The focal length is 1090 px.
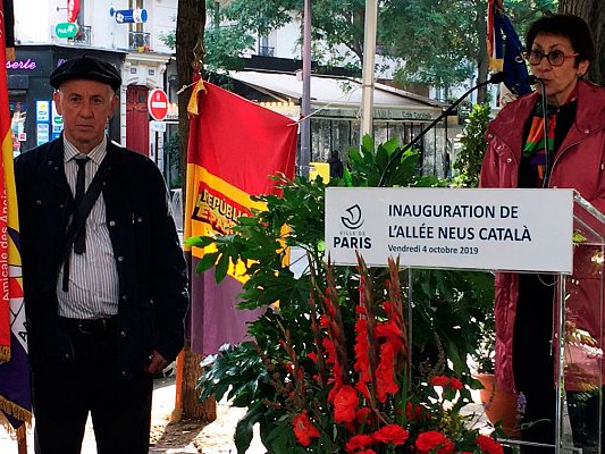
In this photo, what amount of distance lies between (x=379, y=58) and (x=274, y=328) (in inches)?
1300

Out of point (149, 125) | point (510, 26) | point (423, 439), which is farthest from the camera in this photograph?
point (149, 125)

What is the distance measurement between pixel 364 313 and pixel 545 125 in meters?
0.94

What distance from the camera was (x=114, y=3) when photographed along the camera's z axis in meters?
32.6

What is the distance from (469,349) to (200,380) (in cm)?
92

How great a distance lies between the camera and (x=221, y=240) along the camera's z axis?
385 centimetres

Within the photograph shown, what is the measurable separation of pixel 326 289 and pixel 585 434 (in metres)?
0.87

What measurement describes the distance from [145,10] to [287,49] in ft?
19.0

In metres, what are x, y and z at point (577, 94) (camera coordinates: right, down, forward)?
(0.96, -0.46, 3.82)

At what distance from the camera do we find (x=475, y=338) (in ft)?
11.9

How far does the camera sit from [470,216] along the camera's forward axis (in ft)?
9.10

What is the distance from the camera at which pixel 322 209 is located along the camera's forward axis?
368 cm

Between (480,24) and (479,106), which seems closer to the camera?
(479,106)

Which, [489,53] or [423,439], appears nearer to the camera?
[423,439]

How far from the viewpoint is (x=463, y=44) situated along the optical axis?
97.0 ft

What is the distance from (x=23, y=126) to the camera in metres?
29.5

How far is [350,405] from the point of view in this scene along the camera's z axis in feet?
9.07

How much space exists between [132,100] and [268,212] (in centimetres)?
3066

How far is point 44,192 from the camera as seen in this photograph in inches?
148

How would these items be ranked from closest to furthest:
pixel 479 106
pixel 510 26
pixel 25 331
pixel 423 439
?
pixel 423 439
pixel 25 331
pixel 510 26
pixel 479 106

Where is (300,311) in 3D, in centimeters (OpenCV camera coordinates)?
(-1, 28, 359)

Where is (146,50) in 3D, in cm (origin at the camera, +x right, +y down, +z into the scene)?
(-474, -538, 3323)

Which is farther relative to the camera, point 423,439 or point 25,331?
point 25,331
